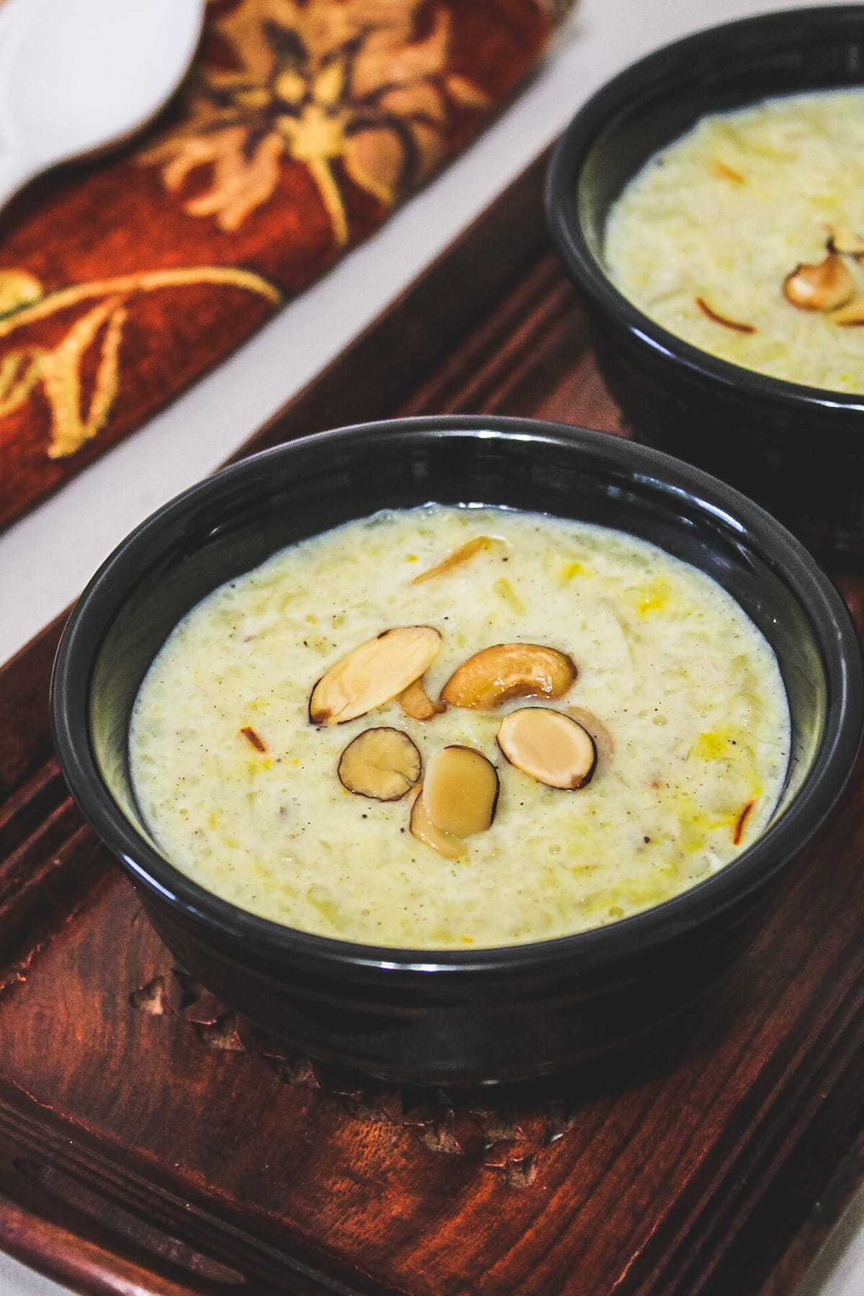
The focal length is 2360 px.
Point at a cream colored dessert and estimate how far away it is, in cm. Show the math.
Pixel: (477, 749)
Edges: (129, 749), (788, 718)
Size in the image = √((788 − 129)² + (749 − 718)²) = 660 px
Real size ≈ 10.0 cm
Depth = focal length × real size ÷ size in the image = 2360 × 10.0 ÷ 660 = 35.8 cm
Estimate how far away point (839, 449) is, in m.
0.397
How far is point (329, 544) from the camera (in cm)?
39.0
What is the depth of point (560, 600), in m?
0.378
